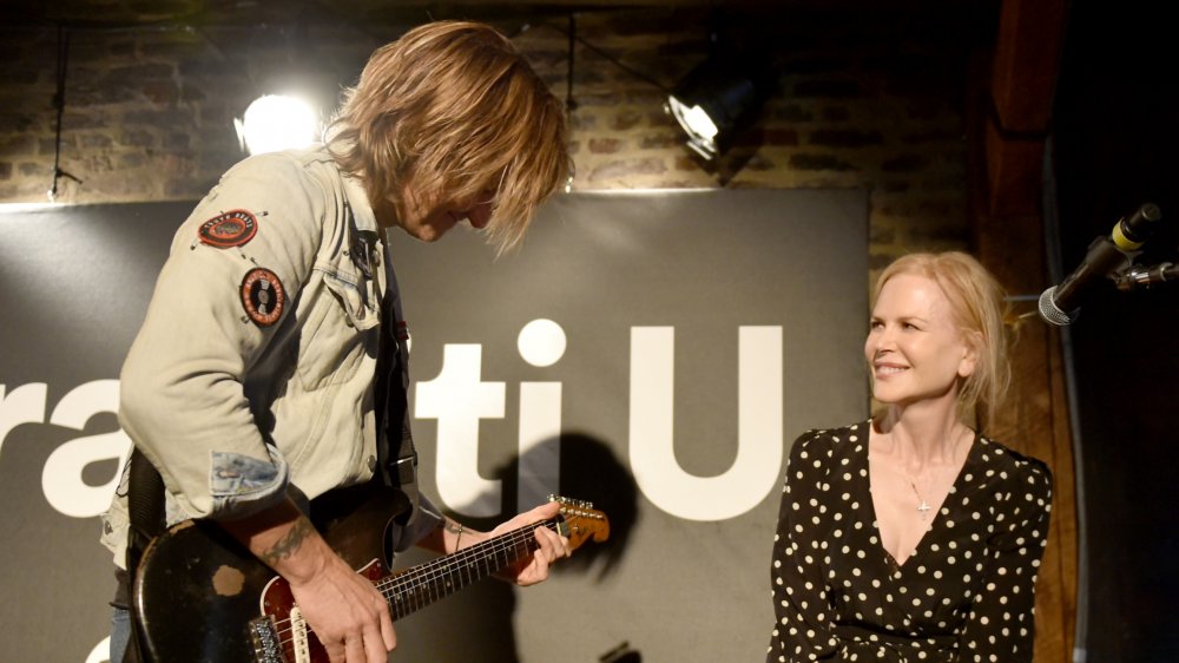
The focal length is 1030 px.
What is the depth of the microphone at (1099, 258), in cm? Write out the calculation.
Edges: (1039, 316), (1177, 259)
True size across the line of sight ≈ 27.2 cm
Size in pixels = √((1177 - 1039)² + (316 - 259)²) = 149 px
Depth = focal length × true size / size in pixels = 1030 × 27.2 / 149 = 188.0 cm
